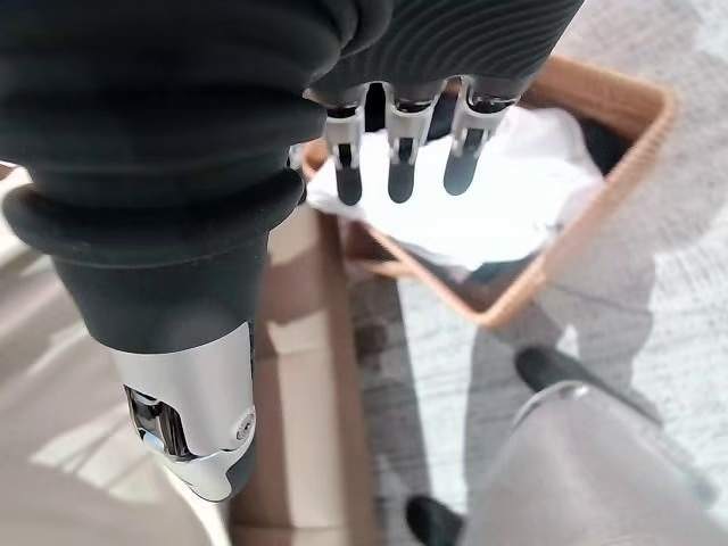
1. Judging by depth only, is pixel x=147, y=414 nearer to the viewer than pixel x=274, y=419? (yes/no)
yes
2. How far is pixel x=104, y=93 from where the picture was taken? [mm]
~46 mm
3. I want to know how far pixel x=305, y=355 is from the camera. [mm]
~529 mm
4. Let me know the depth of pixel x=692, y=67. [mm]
~522 mm
